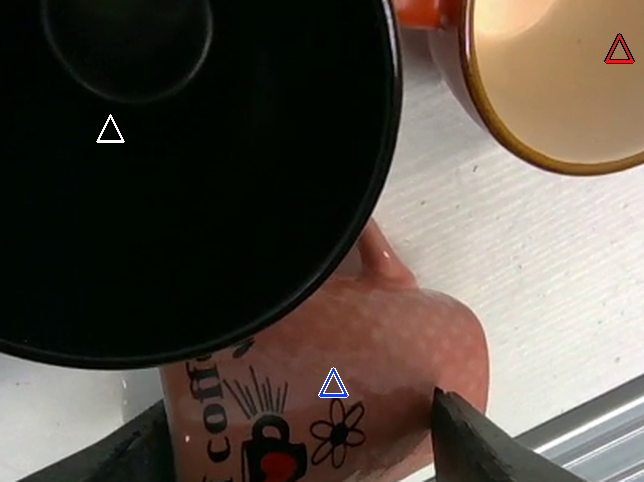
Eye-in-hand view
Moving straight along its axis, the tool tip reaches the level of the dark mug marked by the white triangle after 0.040 m.
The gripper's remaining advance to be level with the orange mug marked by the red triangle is 0.056 m.
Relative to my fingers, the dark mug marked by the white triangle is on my left.
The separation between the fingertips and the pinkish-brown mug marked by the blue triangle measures 0.023 m.
